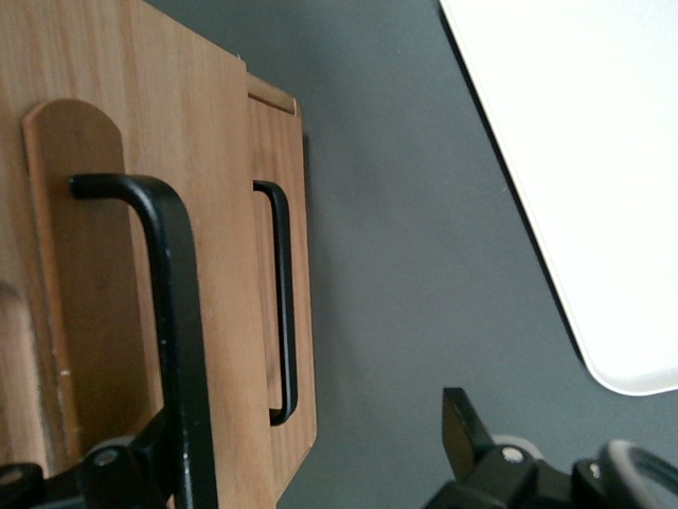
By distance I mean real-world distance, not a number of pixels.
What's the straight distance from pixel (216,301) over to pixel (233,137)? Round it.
9 centimetres

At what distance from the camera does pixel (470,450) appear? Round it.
10 centimetres

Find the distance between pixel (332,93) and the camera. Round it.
37 centimetres

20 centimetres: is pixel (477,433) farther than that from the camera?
no

